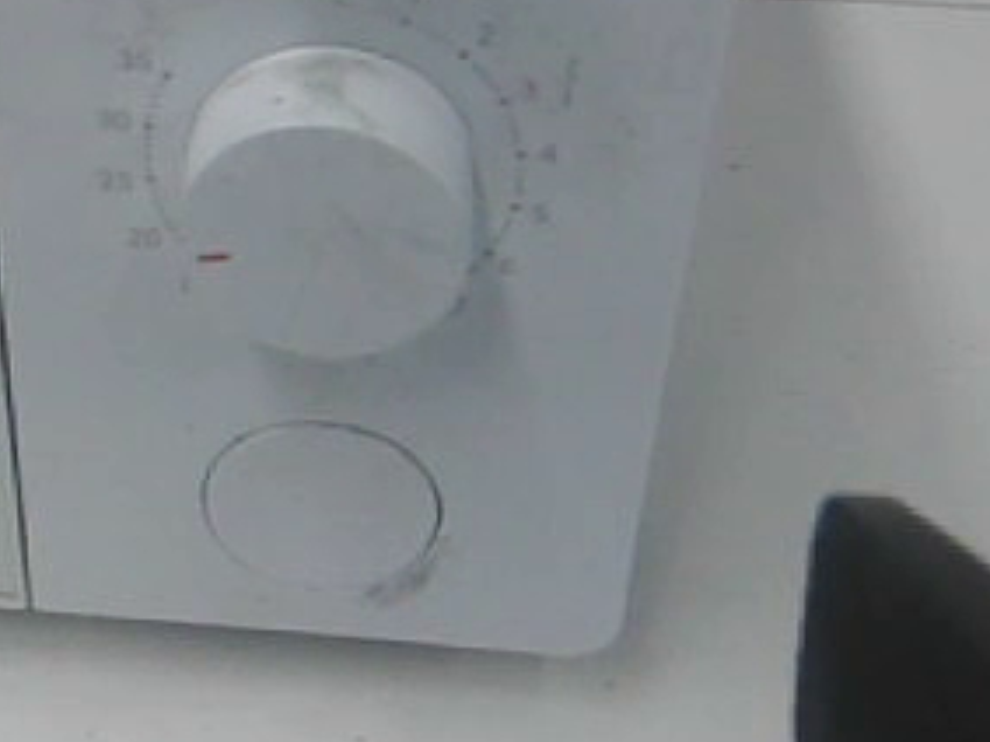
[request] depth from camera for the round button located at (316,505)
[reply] Maybe 26.2 cm.
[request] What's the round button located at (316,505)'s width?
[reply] It's about 3.5 cm across.
